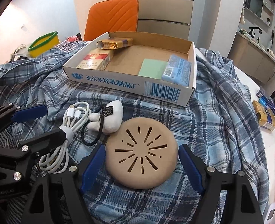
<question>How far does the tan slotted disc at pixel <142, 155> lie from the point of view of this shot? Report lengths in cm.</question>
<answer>approximately 11.0 cm</answer>
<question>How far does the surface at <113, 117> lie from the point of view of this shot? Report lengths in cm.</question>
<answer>approximately 11.9 cm</answer>
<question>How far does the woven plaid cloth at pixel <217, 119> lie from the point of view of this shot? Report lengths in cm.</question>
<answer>approximately 13.9 cm</answer>
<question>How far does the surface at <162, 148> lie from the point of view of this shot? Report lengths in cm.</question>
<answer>approximately 11.2 cm</answer>
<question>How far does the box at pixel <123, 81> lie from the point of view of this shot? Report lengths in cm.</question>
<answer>approximately 16.1 cm</answer>
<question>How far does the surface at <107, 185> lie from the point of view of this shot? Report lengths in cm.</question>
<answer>approximately 10.4 cm</answer>
